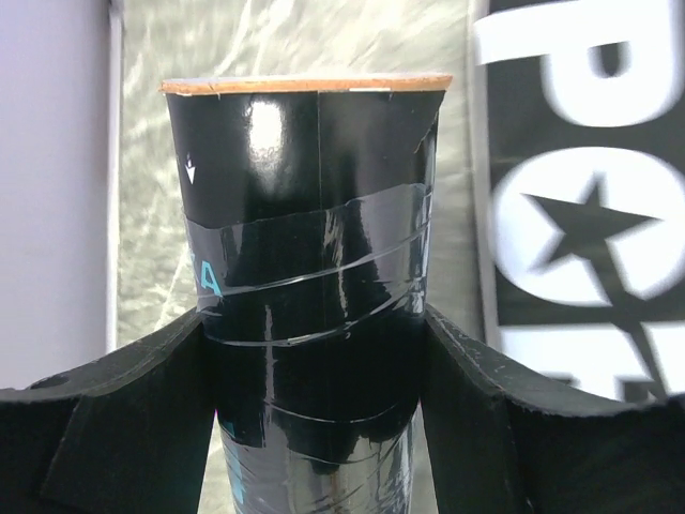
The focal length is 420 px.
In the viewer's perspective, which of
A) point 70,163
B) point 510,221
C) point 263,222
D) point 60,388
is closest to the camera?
point 60,388

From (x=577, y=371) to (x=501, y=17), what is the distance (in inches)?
8.53

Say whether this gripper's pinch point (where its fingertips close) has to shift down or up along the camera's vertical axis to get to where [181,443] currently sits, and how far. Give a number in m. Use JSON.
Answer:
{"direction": "down", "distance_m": 0.026}

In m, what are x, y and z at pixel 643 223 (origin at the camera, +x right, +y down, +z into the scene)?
(0.171, -0.021, 0.234)

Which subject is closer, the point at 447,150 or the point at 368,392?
the point at 368,392

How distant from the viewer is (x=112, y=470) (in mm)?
70

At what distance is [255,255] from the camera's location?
9.5 cm

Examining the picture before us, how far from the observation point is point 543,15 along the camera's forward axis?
24.6 centimetres

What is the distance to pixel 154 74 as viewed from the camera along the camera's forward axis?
32.8 cm

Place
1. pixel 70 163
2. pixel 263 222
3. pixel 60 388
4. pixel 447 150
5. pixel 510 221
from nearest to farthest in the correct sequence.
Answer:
pixel 60 388 → pixel 263 222 → pixel 510 221 → pixel 447 150 → pixel 70 163

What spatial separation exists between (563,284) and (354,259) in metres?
0.198

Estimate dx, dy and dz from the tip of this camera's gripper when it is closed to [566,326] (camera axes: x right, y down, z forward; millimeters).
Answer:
(139, 21, 96)

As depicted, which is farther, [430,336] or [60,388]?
[430,336]

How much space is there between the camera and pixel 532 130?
0.820 ft

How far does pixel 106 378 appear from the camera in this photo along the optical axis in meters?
0.078

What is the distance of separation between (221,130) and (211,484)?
1.045ft

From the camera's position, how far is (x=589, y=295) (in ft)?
0.793

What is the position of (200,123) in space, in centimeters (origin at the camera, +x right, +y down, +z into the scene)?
(-3.1, -3.0, 9.1)

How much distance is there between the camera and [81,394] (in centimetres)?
6.4

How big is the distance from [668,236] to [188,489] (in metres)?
0.263

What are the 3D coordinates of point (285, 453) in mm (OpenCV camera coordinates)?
(-15, 51, 110)

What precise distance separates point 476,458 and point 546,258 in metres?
0.198

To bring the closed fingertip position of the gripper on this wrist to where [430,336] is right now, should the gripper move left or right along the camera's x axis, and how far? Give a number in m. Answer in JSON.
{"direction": "right", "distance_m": 0.031}

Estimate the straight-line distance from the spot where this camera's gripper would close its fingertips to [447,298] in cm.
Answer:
15.0

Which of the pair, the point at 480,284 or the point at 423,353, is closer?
the point at 423,353

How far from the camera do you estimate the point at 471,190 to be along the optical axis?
0.898 ft

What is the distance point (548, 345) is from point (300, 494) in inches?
7.55
